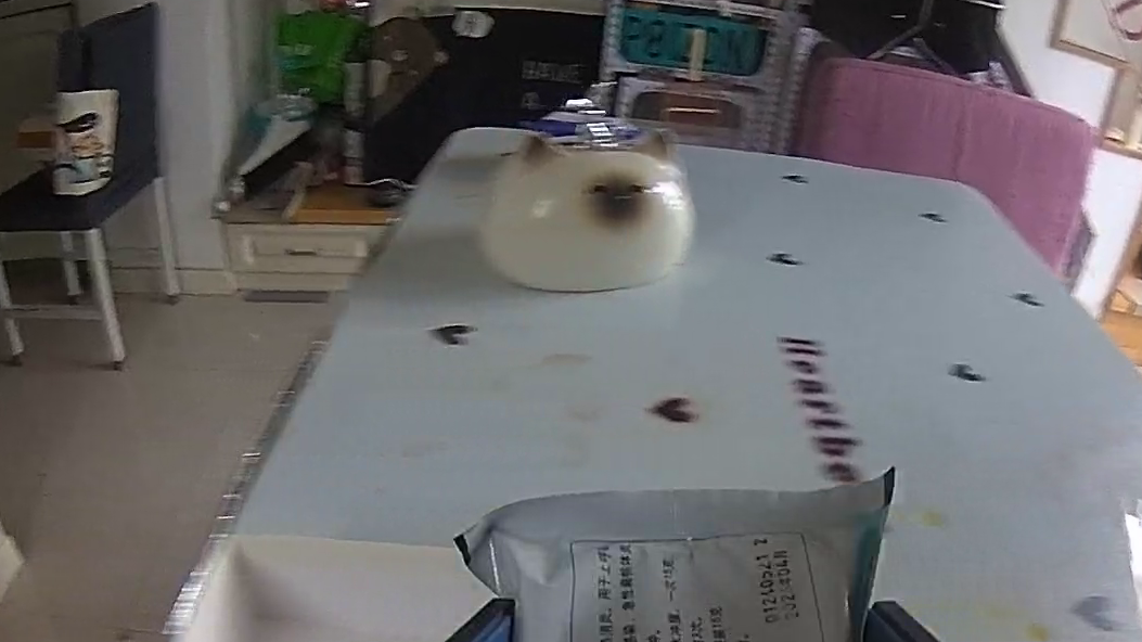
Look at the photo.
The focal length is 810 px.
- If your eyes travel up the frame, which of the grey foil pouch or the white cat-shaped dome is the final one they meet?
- the white cat-shaped dome
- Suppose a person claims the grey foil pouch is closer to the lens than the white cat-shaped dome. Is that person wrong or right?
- right
